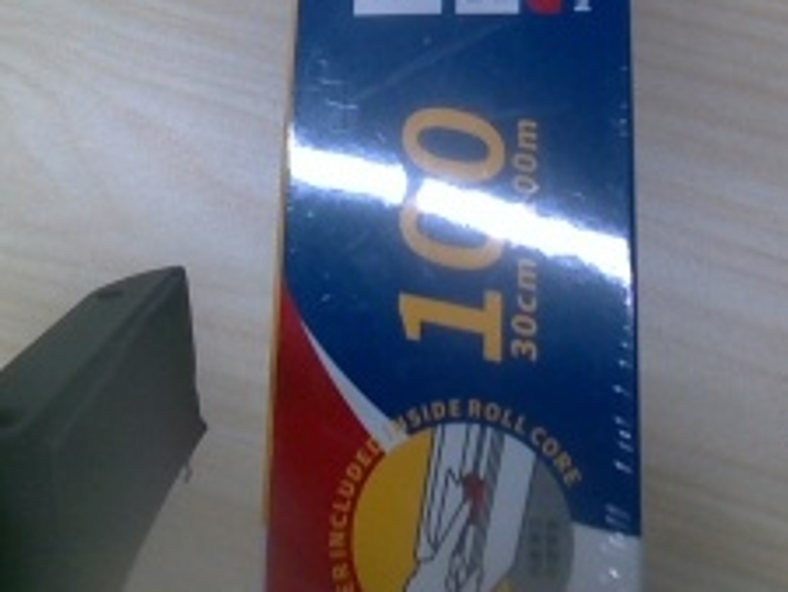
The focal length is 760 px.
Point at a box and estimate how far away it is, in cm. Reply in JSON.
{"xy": [467, 103], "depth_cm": 11.1}
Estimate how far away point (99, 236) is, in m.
0.167
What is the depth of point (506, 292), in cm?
10.6
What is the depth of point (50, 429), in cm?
6.7
